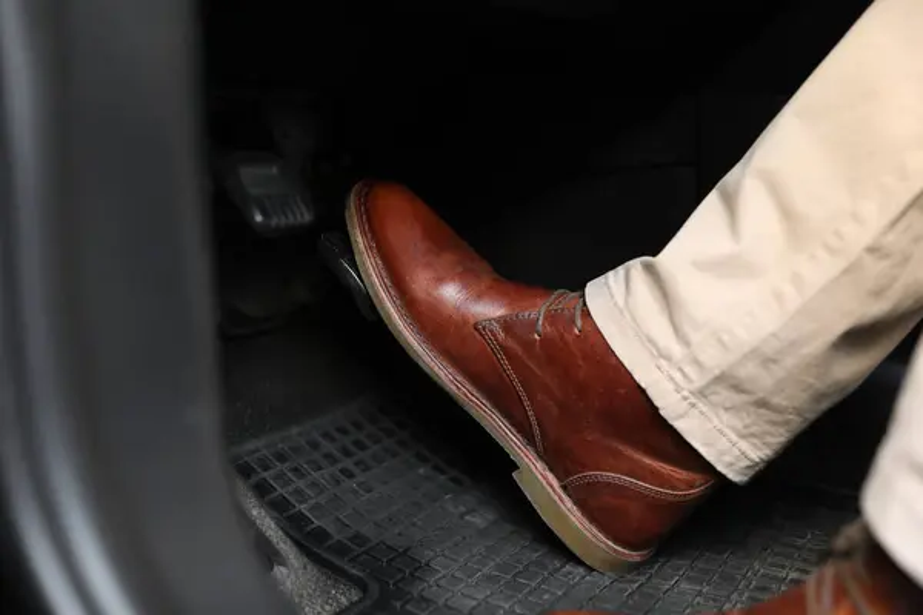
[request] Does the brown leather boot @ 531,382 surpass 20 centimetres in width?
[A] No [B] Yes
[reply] [A]
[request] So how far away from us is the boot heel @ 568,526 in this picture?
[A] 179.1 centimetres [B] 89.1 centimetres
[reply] [B]
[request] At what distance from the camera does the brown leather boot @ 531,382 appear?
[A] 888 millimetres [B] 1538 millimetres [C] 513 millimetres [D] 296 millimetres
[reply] [A]
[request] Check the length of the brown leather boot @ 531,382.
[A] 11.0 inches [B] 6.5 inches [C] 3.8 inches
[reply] [A]
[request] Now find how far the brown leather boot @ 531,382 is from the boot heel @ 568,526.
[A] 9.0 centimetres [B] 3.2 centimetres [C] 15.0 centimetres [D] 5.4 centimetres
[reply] [A]
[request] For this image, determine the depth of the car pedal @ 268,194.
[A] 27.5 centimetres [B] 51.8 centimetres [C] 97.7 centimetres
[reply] [C]
